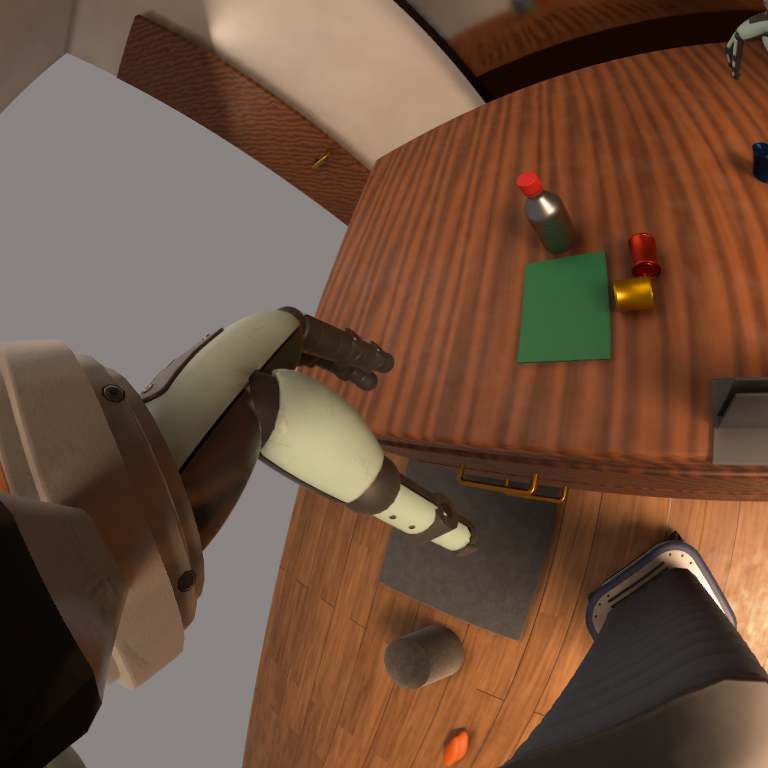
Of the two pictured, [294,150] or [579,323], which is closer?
[579,323]

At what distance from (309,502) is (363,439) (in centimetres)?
233.1

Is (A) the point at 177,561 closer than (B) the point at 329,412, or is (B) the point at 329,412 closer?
(A) the point at 177,561

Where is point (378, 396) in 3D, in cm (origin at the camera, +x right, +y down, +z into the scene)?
(-1.1, 2.4, 66.4)

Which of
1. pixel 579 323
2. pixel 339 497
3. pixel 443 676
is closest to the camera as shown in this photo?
pixel 339 497

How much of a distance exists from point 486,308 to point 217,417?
0.551m

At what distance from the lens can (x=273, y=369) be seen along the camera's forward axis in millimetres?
86

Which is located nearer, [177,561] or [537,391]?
[177,561]

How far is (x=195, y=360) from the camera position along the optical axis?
0.230ft

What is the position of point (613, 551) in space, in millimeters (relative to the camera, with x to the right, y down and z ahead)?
(829, 605, 963)

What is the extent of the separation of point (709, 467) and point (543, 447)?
0.289 metres

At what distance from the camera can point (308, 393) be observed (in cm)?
7.9

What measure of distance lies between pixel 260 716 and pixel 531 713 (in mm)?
2261

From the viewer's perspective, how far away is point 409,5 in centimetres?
62.4

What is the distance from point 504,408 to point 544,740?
1.447 ft

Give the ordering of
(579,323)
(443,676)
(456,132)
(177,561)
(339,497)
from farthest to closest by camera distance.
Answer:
(443,676) > (456,132) > (579,323) > (339,497) > (177,561)

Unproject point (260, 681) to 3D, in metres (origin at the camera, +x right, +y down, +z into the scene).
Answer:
(-0.967, 2.329, 1.893)

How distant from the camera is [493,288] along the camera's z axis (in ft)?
1.836

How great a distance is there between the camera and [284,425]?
0.075 meters

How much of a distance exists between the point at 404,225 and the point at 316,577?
2015mm

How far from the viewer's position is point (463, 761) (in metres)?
0.865

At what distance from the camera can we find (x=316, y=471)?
8.0cm

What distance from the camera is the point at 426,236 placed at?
74.3cm
